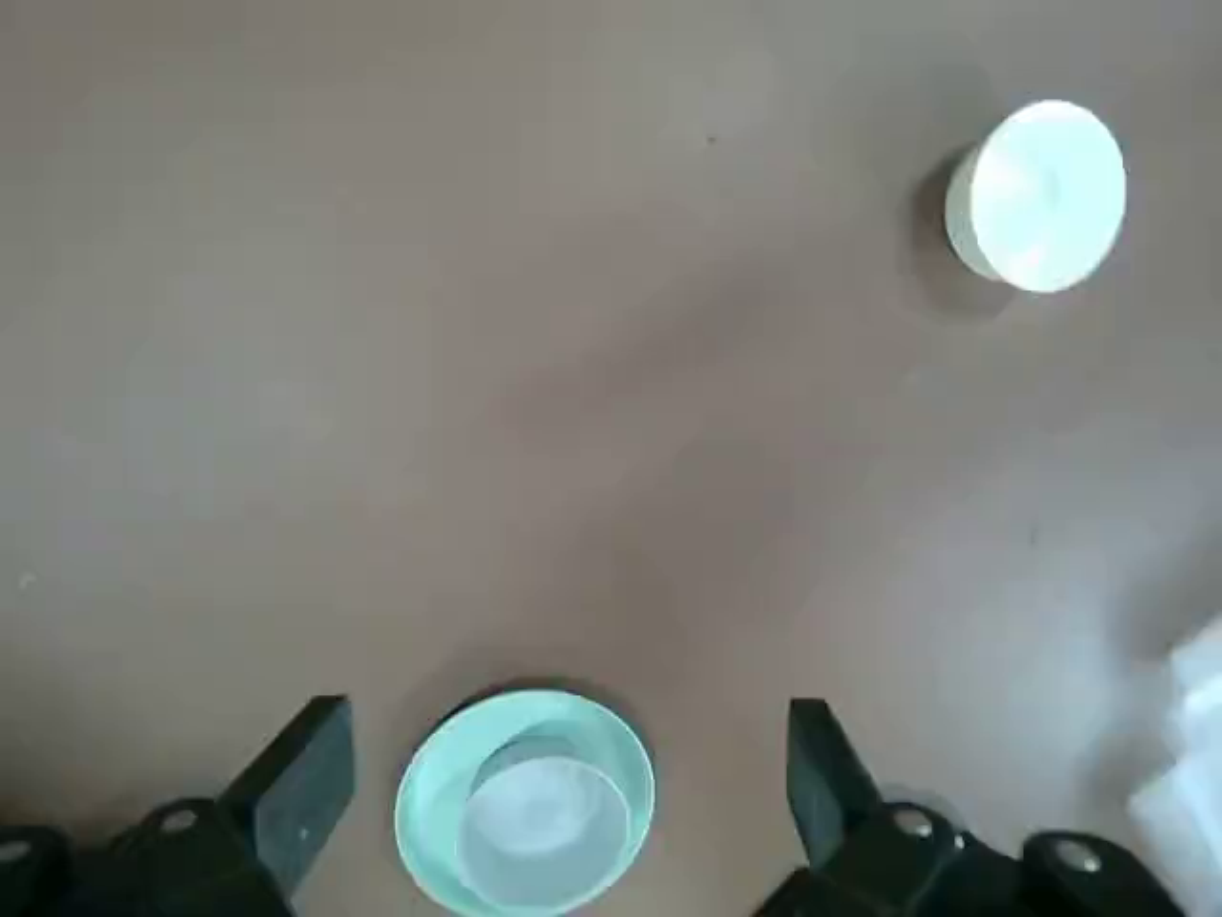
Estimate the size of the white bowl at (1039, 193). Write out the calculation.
Real size ≈ 12.2 cm
Edges: (1008, 284), (1069, 101)
Apparent size = sqrt((1069 - 1008)^2 + (284 - 101)^2) = 193 px
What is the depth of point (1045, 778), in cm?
64.3
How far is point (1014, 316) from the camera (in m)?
0.553
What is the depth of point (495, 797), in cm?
53.2
